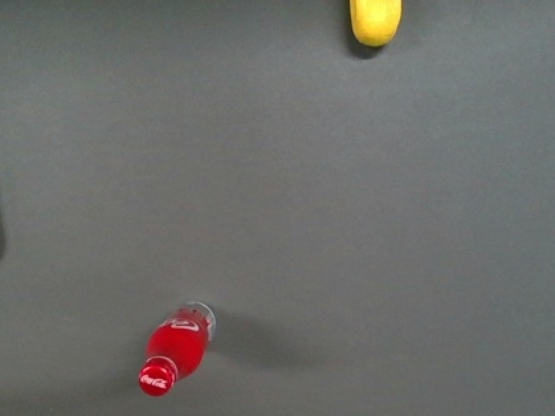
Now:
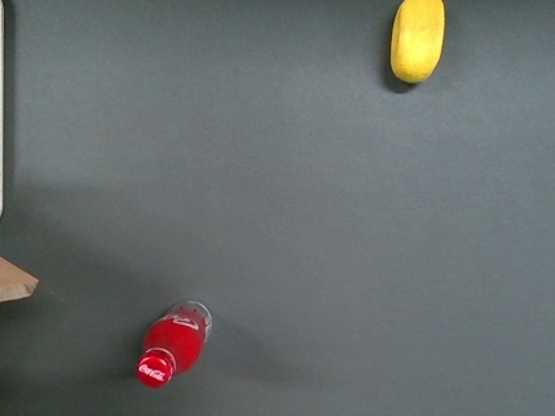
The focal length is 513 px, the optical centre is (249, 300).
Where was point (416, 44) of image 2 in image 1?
[374, 5]
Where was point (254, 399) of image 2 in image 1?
[269, 388]
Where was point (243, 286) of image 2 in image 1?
[239, 279]
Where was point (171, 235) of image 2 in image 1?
[160, 239]
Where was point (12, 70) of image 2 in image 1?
out of view
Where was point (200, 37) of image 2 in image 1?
[157, 36]
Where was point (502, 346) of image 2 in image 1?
[511, 299]
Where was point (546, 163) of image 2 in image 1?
[530, 105]
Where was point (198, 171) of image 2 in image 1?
[176, 171]
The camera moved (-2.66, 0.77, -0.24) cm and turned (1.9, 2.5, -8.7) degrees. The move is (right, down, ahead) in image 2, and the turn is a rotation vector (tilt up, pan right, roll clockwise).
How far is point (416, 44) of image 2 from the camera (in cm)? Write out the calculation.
In image 1: (374, 5)
Lens distortion: small
Corrected for the turn = (374, 5) rotated by (-1.9, -2.5, 8.7) degrees = (389, 50)
Parallax in x = 389 - 416 = -27 px
Pixels from centre = 389 - 249 = 140 px
Depth = (focal length * move right - pixels from centre * move ahead) / parallax = (513 * (-2.66) - 140 * (-0.24)) / (-27) = (-1364.58 - (-33.6)) / (-27) = -1330.98 / (-27) = 49.3 cm
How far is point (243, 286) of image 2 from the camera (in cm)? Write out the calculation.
In image 1: (239, 279)
Lens distortion: small
Corrected for the turn = (239, 279) rotated by (-1.9, -2.5, 8.7) degrees = (219, 293)
Parallax in x = 219 - 243 = -24 px
Pixels from centre = 219 - 249 = -30 px
Depth = (focal length * move right - pixels from centre * move ahead) / parallax = (513 * (-2.66) - (-30) * (-0.24)) / (-24) = (-1364.58 - 7.2) / (-24) = -1371.78 / (-24) = 57.2 cm
